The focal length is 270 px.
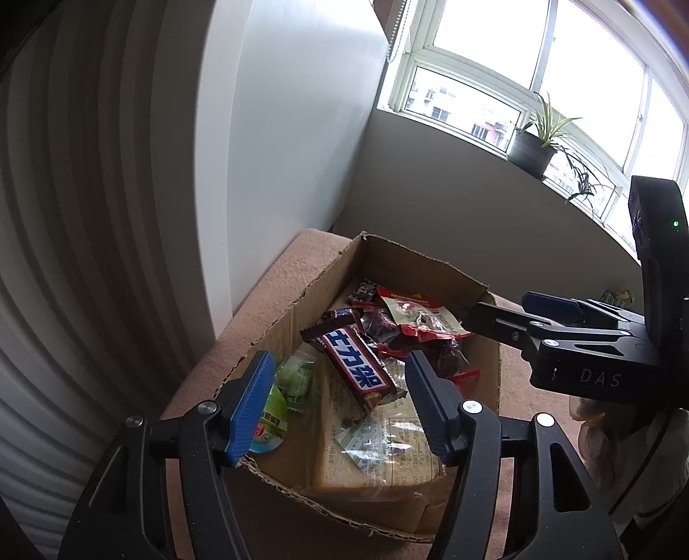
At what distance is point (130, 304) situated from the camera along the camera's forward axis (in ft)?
0.755

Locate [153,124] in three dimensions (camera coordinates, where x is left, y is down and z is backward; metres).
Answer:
(0.108, -0.094, -0.104)

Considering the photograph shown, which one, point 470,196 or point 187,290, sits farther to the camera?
point 470,196

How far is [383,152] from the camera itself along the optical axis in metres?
0.677

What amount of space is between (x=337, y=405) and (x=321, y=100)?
1.068ft

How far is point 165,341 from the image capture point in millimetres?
270

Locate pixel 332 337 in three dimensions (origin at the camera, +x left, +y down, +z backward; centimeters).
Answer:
(0.5, 3.5, -17.9)

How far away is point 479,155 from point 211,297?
0.744 metres

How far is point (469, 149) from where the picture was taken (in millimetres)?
601

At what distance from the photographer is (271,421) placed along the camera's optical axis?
6.16 inches

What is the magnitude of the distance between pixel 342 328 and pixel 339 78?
1.109 ft

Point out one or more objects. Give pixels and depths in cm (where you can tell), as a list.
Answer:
- green candy [295,379]: 18.5 cm
- open cardboard box [297,297]

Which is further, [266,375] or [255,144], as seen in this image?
[255,144]

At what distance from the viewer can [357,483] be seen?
0.397ft

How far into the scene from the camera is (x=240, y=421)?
0.238ft

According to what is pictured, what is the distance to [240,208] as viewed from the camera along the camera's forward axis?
0.661ft

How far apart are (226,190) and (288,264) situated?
0.552 feet

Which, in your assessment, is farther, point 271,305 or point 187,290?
point 271,305
